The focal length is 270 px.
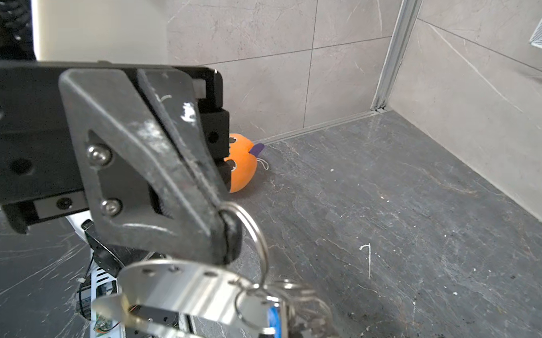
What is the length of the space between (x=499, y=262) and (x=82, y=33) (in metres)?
0.65

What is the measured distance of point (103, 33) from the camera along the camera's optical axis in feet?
0.39

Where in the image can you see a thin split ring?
[259, 237]

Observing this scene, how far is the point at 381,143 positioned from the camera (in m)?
0.72

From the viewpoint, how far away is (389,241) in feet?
1.64

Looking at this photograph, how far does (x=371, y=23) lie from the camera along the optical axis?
74.3 centimetres

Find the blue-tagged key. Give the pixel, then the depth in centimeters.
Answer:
(276, 325), 8.3 centimeters

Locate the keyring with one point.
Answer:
[183, 291]

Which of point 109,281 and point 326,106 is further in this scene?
point 326,106

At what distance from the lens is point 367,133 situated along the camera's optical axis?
2.491 feet

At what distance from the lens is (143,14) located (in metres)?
0.12

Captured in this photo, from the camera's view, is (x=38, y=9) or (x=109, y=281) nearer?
(x=38, y=9)

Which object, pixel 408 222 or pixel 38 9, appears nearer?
pixel 38 9

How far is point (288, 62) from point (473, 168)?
54.5 cm

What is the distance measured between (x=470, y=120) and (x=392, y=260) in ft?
1.42

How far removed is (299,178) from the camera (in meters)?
0.62

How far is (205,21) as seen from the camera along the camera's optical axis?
582mm

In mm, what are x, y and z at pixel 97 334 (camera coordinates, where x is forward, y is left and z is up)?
(385, 252, -226)

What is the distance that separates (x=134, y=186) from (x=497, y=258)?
62.2cm

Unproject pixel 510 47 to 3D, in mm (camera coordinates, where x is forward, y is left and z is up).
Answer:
(563, -506, 239)
